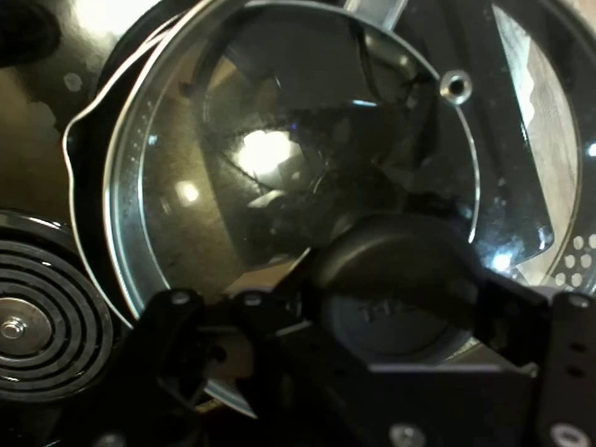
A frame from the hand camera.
the surface at (526, 298) camera range (m):
0.126
the surface at (380, 386) / the surface at (526, 298) distance (m):
0.071
viewer distance to the surface at (454, 414) (m):
0.082
lens-to-surface at (356, 427) distance (m):
0.068
range the surface at (158, 311) to the surface at (8, 225) (m):
0.273
the surface at (380, 386) depth (from camera) (m):
0.076
